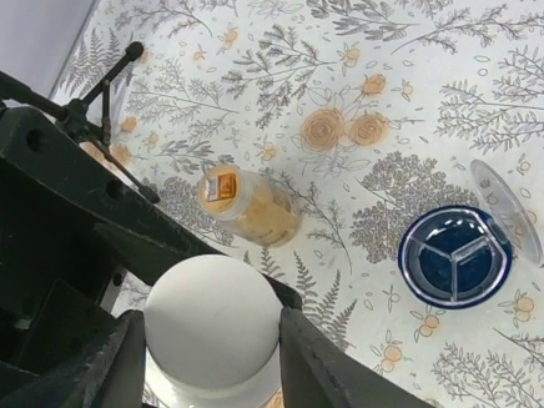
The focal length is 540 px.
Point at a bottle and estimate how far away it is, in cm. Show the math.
Pixel: (243, 200)
Endpoints: (233, 232), (265, 179)
Apparent span = sqrt((265 - 233)^2 + (232 - 179)^2) = 62 px
Real span ≈ 4.8 cm
Distance = focal length * real span / apparent span = 540 * 4.8 / 62 = 41.8 cm
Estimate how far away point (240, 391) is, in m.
0.152
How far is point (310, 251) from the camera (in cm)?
45.3
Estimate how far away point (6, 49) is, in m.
0.713
